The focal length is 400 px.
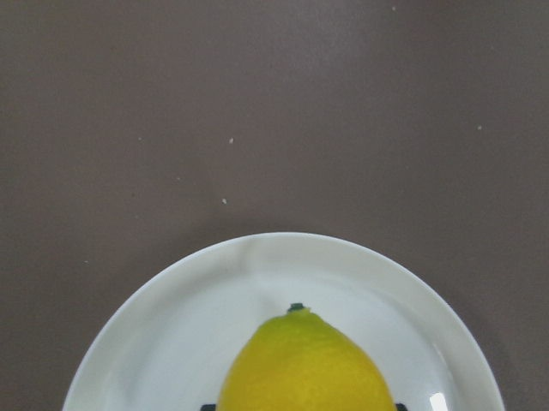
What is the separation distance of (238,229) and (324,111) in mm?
75

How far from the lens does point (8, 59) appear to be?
8.00 inches

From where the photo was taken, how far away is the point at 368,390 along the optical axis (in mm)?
141

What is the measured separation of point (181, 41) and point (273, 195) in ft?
0.313

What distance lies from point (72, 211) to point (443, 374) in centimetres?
18.8

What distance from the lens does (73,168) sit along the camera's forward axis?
0.195 meters

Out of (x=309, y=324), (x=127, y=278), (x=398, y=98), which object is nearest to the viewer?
(x=309, y=324)

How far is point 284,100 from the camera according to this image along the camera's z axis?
0.207 m

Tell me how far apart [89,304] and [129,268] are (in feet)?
0.077

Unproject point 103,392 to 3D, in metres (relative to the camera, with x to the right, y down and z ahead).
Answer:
(-0.073, 0.079, 0.169)

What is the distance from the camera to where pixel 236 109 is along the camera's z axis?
204 mm

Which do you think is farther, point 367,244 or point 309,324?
point 367,244

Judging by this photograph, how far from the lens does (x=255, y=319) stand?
0.599ft

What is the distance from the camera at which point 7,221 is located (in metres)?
0.189

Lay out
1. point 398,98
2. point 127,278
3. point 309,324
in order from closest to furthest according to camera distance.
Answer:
point 309,324
point 127,278
point 398,98

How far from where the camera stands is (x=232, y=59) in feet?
0.687

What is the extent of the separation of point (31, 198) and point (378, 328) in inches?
6.91

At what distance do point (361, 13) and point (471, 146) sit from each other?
3.68 inches

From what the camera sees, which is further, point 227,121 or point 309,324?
point 227,121

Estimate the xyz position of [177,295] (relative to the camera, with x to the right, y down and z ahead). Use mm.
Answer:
(-43, 39, 178)

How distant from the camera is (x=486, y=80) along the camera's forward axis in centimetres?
21.5

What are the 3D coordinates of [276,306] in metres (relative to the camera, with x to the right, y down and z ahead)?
(0.001, 0.046, 0.184)
